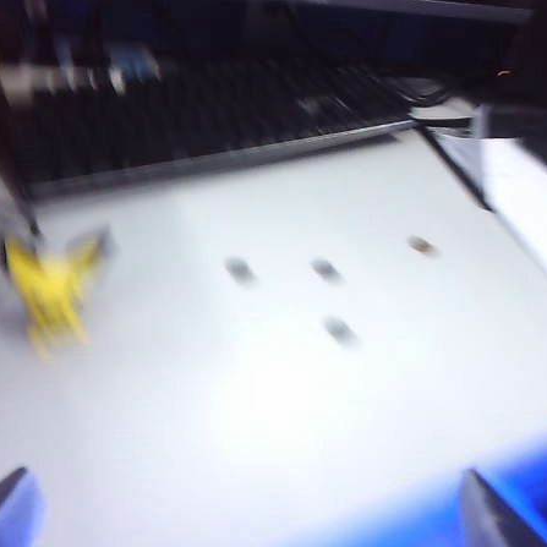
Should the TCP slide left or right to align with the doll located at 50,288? left
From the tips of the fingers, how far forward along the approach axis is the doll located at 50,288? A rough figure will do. 21 centimeters
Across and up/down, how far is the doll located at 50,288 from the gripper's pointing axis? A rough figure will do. left 14 centimeters, then down 9 centimeters
